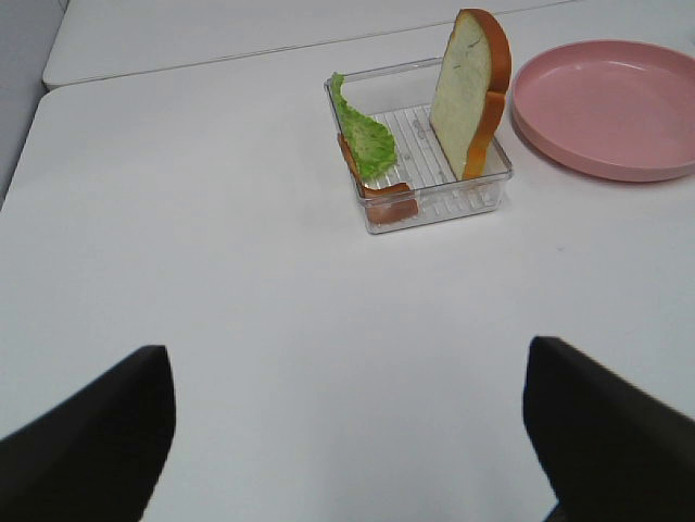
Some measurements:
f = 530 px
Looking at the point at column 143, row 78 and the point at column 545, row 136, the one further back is the point at column 143, row 78.
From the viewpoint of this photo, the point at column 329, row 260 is 463 mm away.
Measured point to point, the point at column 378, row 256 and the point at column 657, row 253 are 227 mm apart.
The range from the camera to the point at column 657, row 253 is 442 mm.
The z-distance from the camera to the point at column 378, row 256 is 462 mm.
